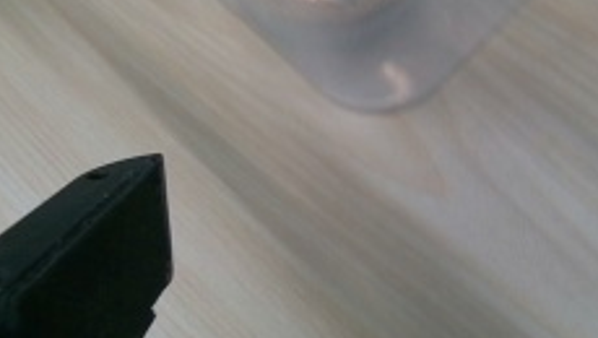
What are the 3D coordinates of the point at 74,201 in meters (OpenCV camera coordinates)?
(-0.030, 0.004, 0.080)

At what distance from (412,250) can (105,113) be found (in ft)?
0.379

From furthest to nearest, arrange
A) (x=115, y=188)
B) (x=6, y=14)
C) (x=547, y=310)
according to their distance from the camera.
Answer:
(x=6, y=14)
(x=547, y=310)
(x=115, y=188)

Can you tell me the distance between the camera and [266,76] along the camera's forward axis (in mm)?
204

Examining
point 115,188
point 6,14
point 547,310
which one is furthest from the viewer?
point 6,14

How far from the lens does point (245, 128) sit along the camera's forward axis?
0.199 m

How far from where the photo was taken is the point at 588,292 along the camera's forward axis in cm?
17.3

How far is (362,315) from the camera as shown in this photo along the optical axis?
17.9 cm

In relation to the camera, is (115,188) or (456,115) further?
(456,115)

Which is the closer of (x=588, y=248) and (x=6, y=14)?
(x=588, y=248)

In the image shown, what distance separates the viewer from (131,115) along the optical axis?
20.4 cm

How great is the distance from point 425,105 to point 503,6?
51 mm

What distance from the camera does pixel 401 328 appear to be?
17.7cm

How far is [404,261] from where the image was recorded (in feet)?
0.597

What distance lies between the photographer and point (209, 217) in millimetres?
192

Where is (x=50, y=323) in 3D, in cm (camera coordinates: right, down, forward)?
(-2.7, 1.7, 6.7)

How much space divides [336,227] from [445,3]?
0.307ft

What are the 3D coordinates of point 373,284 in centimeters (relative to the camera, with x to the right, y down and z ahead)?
(2.4, 3.7, 18.1)

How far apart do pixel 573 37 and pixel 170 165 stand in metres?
0.152

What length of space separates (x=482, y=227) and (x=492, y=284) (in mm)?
19

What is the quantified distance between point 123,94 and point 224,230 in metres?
0.062

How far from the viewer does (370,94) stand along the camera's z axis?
198 mm

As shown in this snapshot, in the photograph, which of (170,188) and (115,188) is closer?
(115,188)
